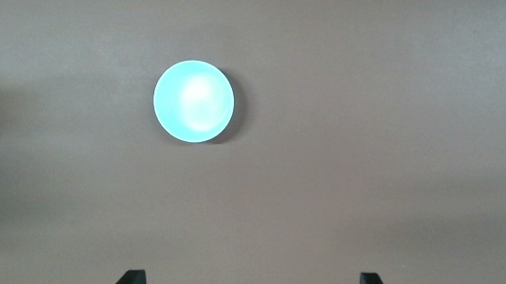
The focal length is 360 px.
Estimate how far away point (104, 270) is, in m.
0.614
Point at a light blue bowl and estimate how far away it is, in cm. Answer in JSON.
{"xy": [194, 96], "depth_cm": 56.2}
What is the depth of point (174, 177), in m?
0.589
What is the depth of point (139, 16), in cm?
56.2
